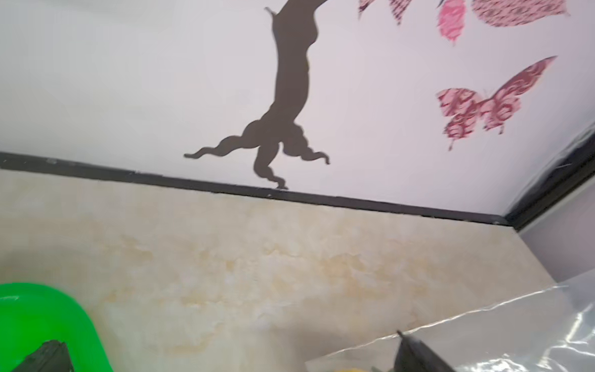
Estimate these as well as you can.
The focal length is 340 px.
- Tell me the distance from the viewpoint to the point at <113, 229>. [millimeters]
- 402 mm
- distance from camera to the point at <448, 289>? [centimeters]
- 60.3 cm
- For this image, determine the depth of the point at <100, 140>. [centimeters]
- 44.4 cm
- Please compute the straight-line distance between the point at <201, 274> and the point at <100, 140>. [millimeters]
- 232 mm
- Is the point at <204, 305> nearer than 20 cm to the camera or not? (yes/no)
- No
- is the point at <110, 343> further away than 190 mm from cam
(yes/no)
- Yes
